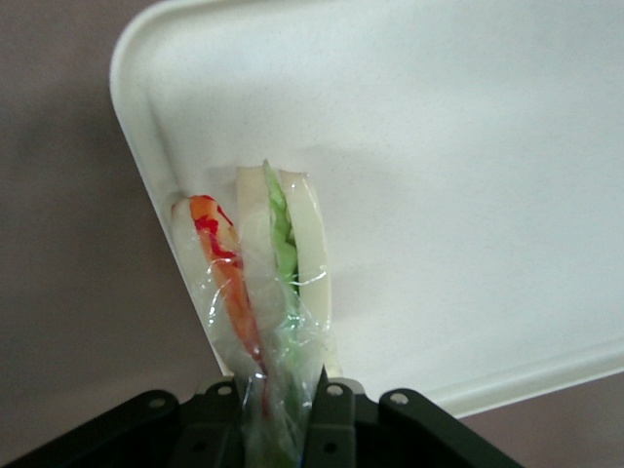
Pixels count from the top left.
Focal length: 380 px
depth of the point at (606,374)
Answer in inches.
11 inches
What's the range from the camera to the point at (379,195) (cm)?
19 centimeters
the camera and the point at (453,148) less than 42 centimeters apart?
yes
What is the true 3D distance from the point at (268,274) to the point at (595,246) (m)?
0.21 meters
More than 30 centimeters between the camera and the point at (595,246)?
no
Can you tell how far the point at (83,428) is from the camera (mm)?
99 millimeters
